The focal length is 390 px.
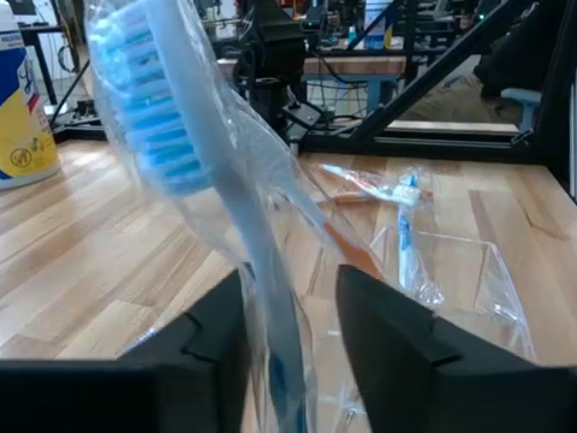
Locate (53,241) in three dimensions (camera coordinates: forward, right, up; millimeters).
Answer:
(369, -233, -24)

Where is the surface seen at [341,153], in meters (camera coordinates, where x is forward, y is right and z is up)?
(0.559, 0.075, 0.089)

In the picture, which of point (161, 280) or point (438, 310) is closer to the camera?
point (438, 310)

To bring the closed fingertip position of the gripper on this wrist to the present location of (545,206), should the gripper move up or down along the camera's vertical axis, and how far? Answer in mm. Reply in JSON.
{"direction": "up", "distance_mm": 30}

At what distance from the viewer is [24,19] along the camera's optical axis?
366.7 cm

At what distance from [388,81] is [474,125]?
3.118 feet

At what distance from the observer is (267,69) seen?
0.519 metres

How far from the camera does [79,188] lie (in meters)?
0.484

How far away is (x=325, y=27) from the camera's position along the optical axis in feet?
5.539

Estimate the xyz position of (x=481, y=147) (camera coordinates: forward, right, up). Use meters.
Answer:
(0.512, 0.246, 0.088)

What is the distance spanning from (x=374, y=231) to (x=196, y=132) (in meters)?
0.304

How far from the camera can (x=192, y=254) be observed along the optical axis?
0.344 m

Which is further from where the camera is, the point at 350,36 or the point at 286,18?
the point at 350,36

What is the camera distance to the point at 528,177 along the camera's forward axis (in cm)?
47.0

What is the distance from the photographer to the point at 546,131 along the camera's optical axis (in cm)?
47.8

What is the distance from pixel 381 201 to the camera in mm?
424

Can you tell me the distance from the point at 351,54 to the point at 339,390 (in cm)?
157.1

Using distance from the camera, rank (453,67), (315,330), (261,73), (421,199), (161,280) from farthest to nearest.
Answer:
1. (261,73)
2. (453,67)
3. (421,199)
4. (161,280)
5. (315,330)

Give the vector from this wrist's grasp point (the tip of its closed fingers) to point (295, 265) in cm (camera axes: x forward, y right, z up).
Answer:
(21.8, 0.2, -2.1)

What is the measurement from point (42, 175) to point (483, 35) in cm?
57.6

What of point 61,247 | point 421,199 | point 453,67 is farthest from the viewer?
point 453,67

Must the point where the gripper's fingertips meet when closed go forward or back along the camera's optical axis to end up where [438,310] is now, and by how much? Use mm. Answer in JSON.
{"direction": "forward", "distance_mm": 165}

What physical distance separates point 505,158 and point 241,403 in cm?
52.5

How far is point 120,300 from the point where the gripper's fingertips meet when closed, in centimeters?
22.8

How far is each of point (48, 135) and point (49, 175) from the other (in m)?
0.055

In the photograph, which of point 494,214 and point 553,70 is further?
point 553,70

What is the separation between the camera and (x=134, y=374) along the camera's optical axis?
3.4 centimetres
